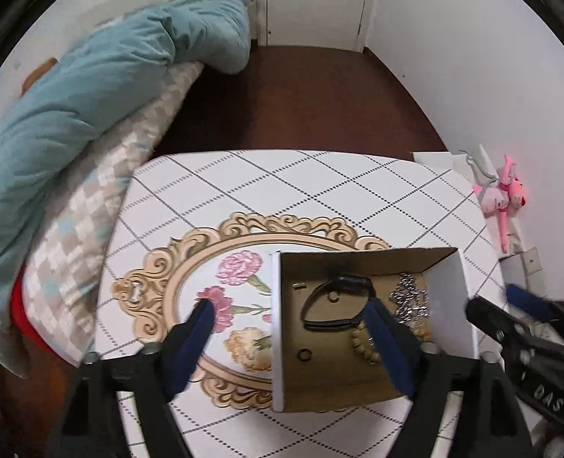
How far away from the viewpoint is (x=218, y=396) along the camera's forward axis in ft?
0.578

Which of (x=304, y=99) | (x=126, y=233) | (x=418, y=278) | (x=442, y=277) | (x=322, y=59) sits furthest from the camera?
(x=322, y=59)

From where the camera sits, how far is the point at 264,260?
0.242m

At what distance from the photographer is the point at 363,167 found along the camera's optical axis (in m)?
0.305

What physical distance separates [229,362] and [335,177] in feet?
0.828

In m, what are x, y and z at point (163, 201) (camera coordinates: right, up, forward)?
(-0.156, 0.037, 0.275)

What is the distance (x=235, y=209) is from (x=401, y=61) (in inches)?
62.69

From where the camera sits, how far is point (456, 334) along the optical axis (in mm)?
164

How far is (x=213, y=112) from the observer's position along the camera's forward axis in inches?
41.17

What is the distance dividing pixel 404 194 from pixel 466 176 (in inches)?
24.29

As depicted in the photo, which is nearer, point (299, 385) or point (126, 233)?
point (299, 385)

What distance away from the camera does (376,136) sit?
0.995m

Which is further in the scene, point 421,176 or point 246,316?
point 421,176

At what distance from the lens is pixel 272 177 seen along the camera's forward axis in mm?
292

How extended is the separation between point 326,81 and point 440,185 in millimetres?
1262

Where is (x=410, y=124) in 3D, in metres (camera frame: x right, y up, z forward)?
(0.719, 0.597, 1.072)

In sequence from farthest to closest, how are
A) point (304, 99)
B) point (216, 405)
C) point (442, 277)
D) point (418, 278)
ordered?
point (304, 99)
point (418, 278)
point (442, 277)
point (216, 405)

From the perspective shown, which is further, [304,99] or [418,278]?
[304,99]

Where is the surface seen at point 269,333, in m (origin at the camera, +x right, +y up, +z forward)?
(-0.012, -0.100, 0.208)

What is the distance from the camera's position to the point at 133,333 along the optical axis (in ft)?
0.652

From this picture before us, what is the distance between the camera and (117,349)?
0.614ft

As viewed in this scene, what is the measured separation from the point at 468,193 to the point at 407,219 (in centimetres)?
16.4

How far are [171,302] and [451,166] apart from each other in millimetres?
868
